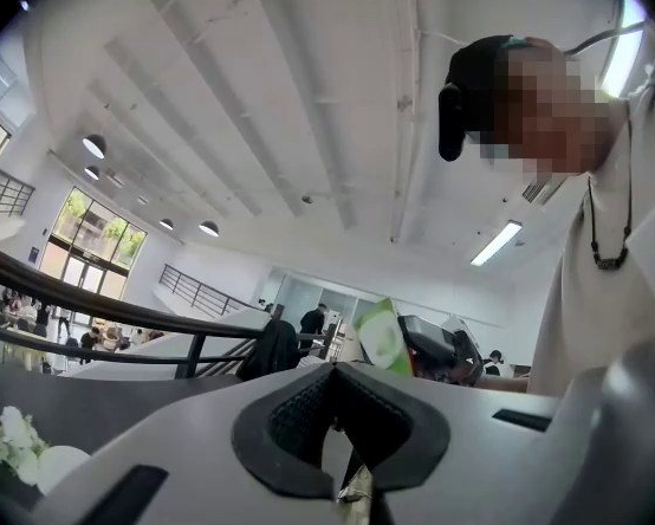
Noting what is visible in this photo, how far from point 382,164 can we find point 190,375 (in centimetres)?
310.3

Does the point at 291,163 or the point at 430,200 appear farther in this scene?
the point at 291,163

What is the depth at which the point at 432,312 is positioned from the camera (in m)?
3.292

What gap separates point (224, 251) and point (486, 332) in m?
7.227

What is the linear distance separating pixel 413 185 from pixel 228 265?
204.27 inches

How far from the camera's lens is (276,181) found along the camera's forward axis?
3634 millimetres

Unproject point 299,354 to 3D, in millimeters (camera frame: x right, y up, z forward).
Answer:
(-240, -773, 1400)

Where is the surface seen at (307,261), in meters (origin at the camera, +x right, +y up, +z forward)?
(-0.495, 0.017, 4.516)

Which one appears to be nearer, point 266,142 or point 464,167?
point 464,167

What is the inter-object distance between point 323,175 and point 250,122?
62.29 inches

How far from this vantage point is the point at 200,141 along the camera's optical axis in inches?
116.64

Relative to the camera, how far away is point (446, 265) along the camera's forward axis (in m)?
3.511

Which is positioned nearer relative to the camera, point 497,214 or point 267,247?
point 497,214

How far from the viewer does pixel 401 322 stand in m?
0.153

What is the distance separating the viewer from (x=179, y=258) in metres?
5.515

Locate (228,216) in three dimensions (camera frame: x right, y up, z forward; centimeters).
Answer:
(-327.6, 153.7, 552.4)

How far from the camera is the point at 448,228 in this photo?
2.897m

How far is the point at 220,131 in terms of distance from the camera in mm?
2678

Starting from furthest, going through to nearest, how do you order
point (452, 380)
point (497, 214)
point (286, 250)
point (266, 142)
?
1. point (286, 250)
2. point (266, 142)
3. point (497, 214)
4. point (452, 380)

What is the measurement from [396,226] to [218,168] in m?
4.103

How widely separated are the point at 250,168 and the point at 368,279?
3566mm

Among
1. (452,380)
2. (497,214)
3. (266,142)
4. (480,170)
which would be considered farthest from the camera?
(266,142)

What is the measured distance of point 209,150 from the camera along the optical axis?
3178 mm
